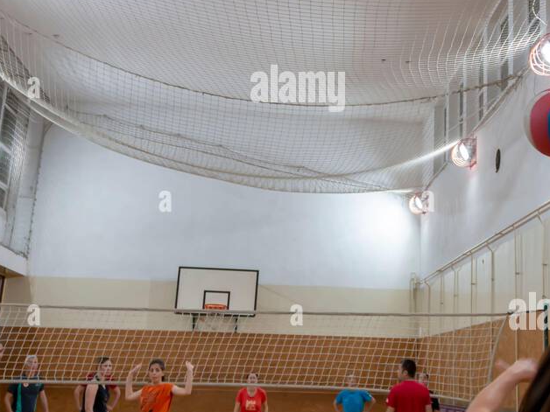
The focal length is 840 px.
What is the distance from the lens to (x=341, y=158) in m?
15.3

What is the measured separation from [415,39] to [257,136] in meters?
4.04

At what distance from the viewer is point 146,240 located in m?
18.9

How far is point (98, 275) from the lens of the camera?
18731 mm

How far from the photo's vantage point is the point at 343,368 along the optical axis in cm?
1793

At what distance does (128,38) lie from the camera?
13.1 metres

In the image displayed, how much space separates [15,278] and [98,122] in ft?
14.5

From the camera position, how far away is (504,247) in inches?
457

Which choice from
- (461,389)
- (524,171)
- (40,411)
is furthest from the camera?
(40,411)

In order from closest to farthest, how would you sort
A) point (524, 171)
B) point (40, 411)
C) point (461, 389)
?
point (524, 171), point (461, 389), point (40, 411)

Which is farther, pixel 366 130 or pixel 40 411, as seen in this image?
pixel 40 411

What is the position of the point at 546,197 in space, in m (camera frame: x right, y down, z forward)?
(3.18, -0.10, 9.82)

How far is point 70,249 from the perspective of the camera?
1889 centimetres

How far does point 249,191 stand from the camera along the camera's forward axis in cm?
1923

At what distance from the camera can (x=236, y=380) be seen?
17755mm

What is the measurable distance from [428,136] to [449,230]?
102 inches

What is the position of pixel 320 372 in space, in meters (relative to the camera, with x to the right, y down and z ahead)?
(0.95, 3.45, 17.98)

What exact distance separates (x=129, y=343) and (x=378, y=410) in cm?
543

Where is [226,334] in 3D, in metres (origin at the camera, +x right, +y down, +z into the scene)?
(-1.01, 2.66, 17.91)

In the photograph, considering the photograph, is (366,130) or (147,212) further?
(147,212)

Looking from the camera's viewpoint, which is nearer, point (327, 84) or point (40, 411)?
point (327, 84)

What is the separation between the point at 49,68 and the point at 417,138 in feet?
24.1

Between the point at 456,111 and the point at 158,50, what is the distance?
5.54 metres
